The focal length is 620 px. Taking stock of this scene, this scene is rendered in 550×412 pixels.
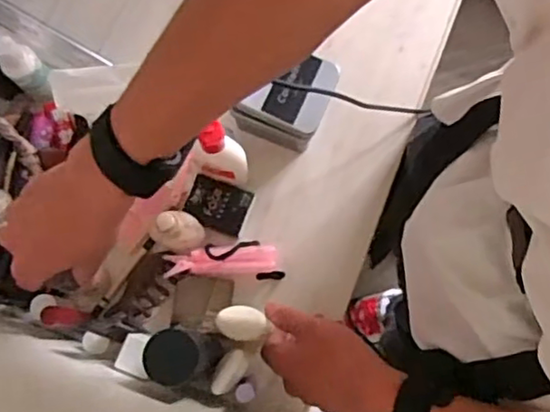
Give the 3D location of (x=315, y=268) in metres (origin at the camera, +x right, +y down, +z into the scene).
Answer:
(0.042, 0.064, 0.626)

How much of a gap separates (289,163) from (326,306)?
16.2 cm

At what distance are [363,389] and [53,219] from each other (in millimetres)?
256

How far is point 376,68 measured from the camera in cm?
68.7

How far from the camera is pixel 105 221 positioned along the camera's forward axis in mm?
446

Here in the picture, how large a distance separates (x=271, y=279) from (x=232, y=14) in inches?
13.19

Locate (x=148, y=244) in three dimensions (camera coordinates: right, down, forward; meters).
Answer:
(-0.127, 0.038, 0.627)

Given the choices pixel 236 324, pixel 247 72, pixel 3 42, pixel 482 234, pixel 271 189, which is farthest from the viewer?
pixel 271 189

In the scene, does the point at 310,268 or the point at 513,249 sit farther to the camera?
the point at 310,268

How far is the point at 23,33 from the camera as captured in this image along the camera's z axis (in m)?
0.587

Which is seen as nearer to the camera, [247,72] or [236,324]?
[247,72]

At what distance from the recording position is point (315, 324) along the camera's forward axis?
51.3cm

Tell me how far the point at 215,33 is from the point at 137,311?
13.65 inches

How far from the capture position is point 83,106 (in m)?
0.559

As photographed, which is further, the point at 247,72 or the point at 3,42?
the point at 3,42

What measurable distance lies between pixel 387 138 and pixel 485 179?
0.816ft

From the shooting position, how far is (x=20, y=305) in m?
0.603

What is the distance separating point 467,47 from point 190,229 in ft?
1.617

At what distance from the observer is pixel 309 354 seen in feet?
1.631

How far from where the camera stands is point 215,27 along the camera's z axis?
1.139 feet

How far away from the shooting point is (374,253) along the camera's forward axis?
0.667 meters

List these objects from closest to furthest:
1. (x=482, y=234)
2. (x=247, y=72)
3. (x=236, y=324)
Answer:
1. (x=247, y=72)
2. (x=482, y=234)
3. (x=236, y=324)

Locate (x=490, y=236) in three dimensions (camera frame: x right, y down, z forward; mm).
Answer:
(144, 21, 405)
